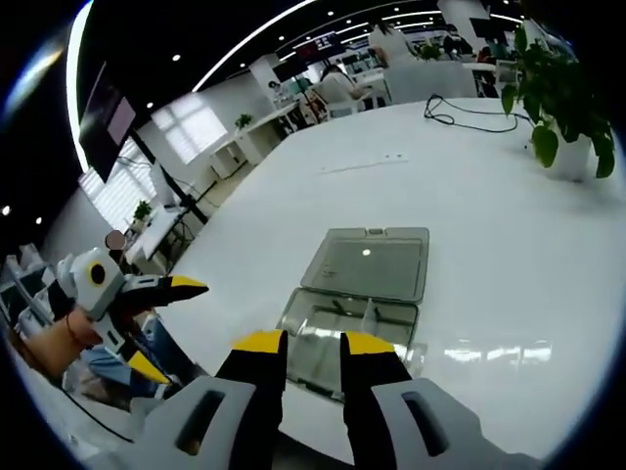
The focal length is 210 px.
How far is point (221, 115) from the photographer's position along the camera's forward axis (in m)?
4.542

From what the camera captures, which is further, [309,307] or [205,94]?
[205,94]

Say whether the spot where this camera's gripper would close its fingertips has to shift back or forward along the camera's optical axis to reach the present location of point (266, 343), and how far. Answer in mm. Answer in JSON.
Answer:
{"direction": "back", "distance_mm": 44}

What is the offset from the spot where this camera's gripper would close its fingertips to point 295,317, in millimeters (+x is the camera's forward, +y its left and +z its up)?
(140, 28, -43)

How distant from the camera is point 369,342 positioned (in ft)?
0.287

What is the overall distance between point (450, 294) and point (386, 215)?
0.600ft

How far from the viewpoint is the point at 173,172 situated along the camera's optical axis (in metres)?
3.915

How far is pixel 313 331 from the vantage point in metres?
0.265

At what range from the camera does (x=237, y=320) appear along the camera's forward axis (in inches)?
13.41

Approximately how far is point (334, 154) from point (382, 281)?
52.1 centimetres

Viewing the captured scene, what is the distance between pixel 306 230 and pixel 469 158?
41.1 cm

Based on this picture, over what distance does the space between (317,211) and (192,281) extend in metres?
0.310

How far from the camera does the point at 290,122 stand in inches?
143.52

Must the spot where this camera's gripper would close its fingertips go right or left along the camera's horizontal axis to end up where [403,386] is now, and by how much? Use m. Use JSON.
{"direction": "right", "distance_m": 0.027}

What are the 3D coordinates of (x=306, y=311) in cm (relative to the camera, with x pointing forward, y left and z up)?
(28.1, 1.0, -10.1)

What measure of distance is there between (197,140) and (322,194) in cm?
531.9

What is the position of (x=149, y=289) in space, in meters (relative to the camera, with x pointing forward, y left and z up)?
(0.190, 0.201, -0.060)

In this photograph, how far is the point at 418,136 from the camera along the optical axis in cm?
49.8

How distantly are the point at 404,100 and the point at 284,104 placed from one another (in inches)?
143.86

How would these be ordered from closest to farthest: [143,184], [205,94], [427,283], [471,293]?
1. [471,293]
2. [427,283]
3. [143,184]
4. [205,94]

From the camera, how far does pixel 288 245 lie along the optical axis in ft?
1.386

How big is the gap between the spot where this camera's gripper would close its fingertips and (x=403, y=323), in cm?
14.1

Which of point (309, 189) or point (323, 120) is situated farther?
point (323, 120)

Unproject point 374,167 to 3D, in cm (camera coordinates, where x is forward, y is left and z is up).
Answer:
(47.6, -15.0, 17.8)

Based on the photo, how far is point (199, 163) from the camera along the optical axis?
14.277ft

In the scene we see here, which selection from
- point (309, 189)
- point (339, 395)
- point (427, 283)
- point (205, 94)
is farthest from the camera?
point (205, 94)

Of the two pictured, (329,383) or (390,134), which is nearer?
(329,383)
